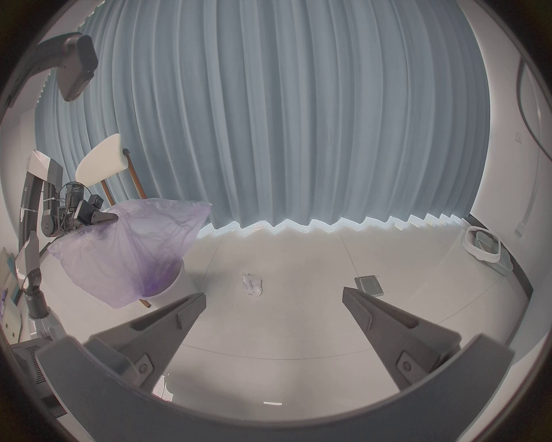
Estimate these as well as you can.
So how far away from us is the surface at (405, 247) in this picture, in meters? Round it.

0.80

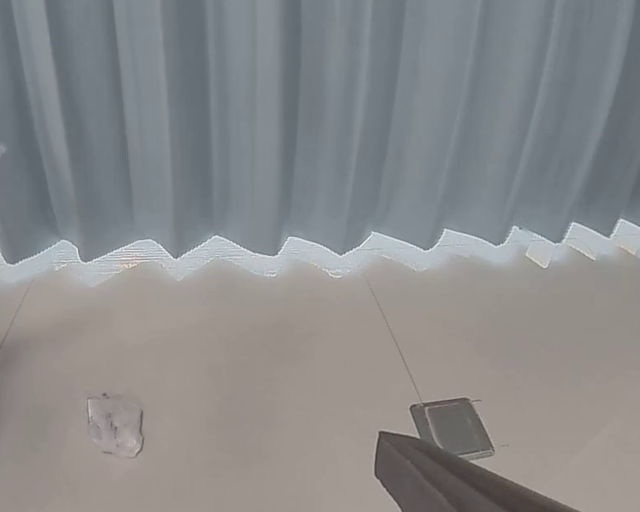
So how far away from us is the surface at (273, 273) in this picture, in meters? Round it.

1.05

